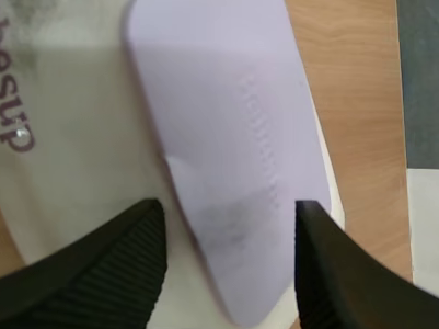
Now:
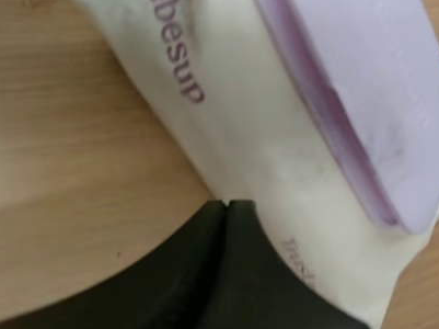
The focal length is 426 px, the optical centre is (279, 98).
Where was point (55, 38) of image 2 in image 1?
out of view
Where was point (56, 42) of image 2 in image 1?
out of view
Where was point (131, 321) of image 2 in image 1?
on the gripper
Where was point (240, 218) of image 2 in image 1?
on the gripper
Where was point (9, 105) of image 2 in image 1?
out of view
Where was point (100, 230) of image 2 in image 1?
out of view
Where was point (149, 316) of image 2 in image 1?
on the gripper
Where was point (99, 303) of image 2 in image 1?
on the gripper
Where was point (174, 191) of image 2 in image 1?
out of view
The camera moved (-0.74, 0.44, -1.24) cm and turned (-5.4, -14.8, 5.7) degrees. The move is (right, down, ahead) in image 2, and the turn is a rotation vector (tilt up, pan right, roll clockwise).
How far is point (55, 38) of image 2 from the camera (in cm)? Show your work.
In image 1: out of view, so can't triangulate
Depth ≈ 18.1 cm
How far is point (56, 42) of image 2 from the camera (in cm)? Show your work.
In image 1: out of view, so can't triangulate
Depth ≈ 18.1 cm
